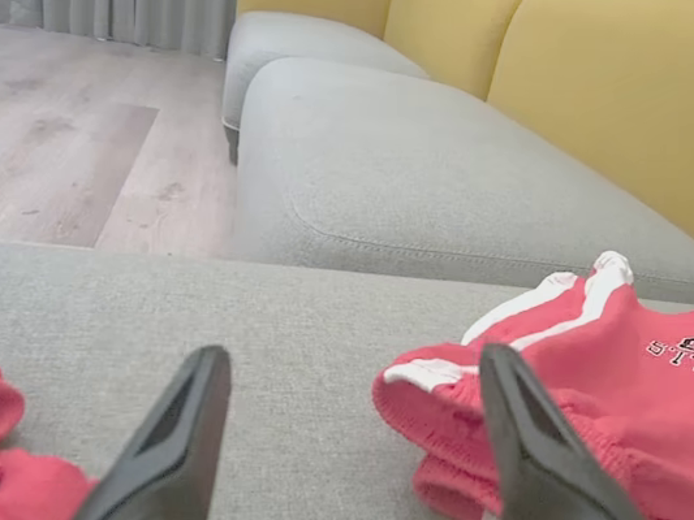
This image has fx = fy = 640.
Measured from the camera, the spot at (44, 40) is 2.99 m away.
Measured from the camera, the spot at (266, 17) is 2.35 m away.
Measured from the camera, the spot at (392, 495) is 0.25 m away.
